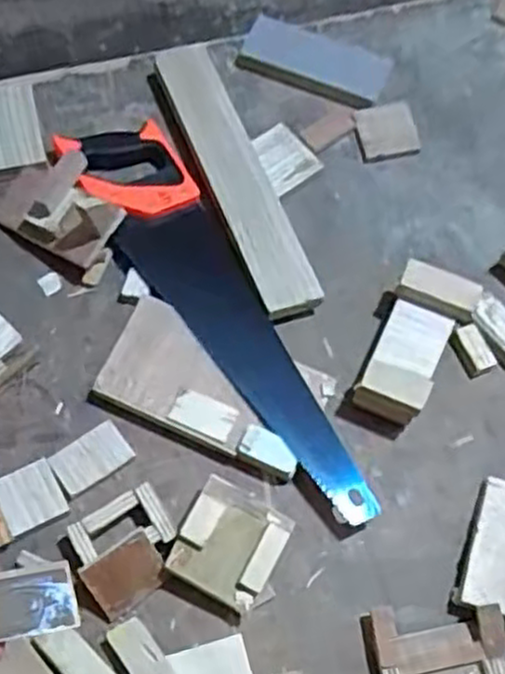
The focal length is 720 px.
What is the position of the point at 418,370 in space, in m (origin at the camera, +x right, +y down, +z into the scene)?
(0.163, 0.041, 0.772)

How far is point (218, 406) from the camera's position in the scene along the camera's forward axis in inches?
28.51

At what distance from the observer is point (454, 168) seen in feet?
3.03

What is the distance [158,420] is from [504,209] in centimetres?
45.6

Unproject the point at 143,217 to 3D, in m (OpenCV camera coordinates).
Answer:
(-0.123, -0.124, 0.831)

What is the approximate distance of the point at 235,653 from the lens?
63.0cm

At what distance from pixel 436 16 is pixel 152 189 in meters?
0.43

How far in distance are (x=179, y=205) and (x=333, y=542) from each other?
40.4 cm

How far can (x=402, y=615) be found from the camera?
2.200 feet

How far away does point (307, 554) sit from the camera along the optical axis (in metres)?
0.69

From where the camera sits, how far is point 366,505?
0.71 meters

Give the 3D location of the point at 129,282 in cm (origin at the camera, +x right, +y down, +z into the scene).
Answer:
(-13.5, -5.4, 80.1)

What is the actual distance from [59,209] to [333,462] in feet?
1.27

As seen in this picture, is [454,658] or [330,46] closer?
[454,658]

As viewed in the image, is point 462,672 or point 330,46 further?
point 330,46

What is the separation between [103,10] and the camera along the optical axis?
7.530 feet

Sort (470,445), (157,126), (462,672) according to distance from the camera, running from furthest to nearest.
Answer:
(157,126), (470,445), (462,672)

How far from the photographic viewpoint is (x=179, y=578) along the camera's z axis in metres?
0.63

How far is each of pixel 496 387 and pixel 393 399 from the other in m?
0.13

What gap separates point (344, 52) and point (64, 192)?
399 millimetres

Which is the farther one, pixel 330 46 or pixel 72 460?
pixel 330 46

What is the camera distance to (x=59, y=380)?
751 millimetres

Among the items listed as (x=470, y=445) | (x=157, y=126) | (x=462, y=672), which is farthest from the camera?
(x=157, y=126)
